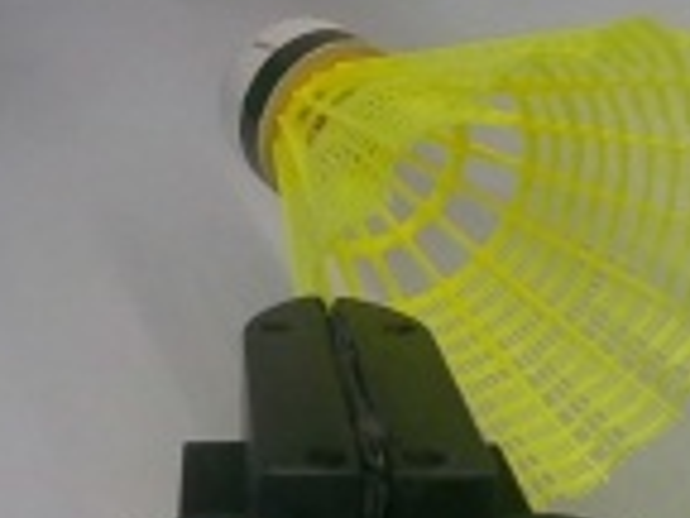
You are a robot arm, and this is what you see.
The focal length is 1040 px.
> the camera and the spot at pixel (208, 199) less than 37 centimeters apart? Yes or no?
yes
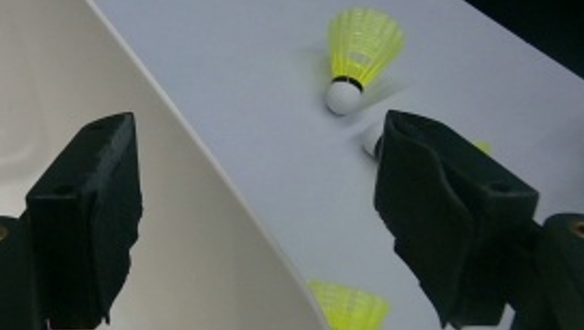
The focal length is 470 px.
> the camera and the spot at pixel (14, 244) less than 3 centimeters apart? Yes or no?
no
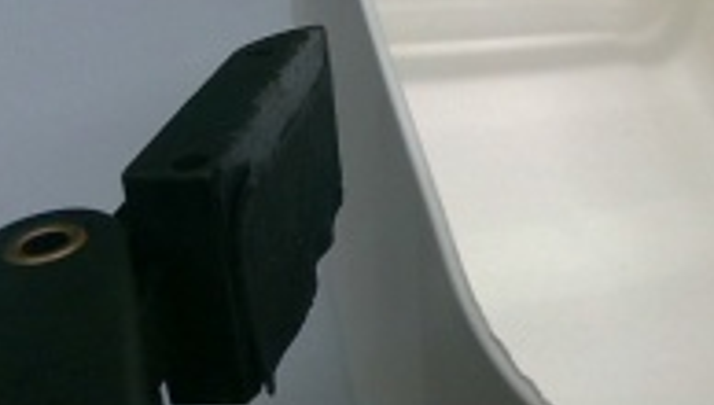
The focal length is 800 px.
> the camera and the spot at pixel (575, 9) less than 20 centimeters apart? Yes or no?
no
